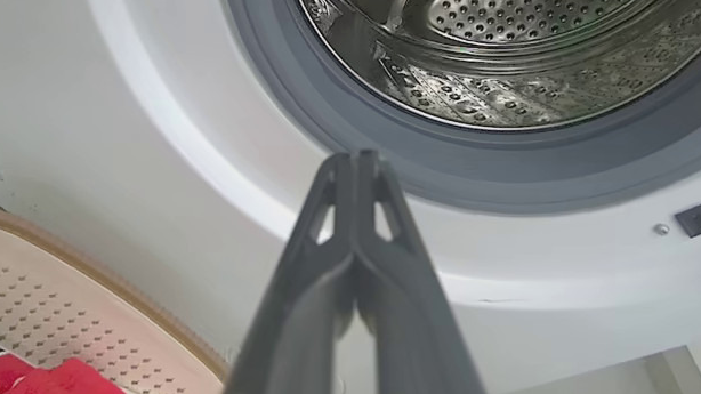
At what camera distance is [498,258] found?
1.411 feet

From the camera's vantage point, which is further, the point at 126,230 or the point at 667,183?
the point at 126,230

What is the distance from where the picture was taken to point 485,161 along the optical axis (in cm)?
40.8

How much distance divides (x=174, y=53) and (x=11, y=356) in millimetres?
283

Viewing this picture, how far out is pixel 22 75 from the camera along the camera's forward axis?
391 mm

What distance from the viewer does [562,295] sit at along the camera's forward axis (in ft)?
1.389

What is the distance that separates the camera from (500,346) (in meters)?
0.468

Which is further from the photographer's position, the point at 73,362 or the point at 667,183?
the point at 73,362

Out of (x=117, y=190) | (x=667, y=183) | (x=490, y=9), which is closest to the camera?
(x=667, y=183)

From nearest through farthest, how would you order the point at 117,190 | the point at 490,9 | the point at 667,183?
the point at 667,183 → the point at 117,190 → the point at 490,9

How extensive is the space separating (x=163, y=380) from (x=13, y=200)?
0.665 ft

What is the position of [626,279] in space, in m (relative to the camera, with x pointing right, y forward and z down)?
(0.198, 0.407, 0.059)

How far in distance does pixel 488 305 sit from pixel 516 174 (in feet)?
0.356

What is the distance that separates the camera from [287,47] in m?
0.354

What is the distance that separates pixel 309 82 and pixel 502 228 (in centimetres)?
17.5

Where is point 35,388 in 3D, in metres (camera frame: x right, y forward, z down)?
(-0.225, 0.420, 0.136)

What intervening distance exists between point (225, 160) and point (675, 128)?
0.307 meters

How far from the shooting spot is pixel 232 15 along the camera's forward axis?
0.341 meters

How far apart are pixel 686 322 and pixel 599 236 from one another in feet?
0.294

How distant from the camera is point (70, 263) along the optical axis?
16.13 inches

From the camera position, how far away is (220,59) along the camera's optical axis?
0.370 metres

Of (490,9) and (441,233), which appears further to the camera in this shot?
(490,9)

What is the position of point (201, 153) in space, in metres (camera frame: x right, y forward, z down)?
(-0.109, 0.413, -0.032)
